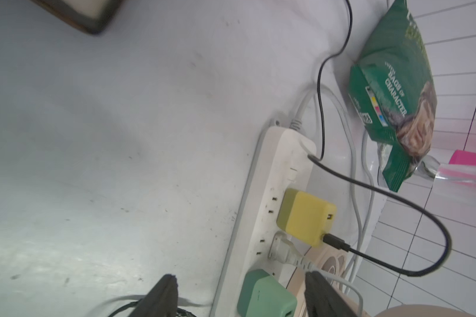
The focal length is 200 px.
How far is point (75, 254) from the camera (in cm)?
12.4
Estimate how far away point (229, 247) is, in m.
0.216
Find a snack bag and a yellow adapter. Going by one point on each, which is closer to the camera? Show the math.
Snack bag: at (394, 92), depth ≈ 23.3 cm
Yellow adapter: at (305, 218), depth ≈ 19.6 cm
Depths: 19.6 < 23.3
Closer to the camera: yellow adapter
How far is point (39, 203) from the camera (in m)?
0.107
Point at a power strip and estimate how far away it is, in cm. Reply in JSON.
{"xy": [278, 174], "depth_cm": 20.4}
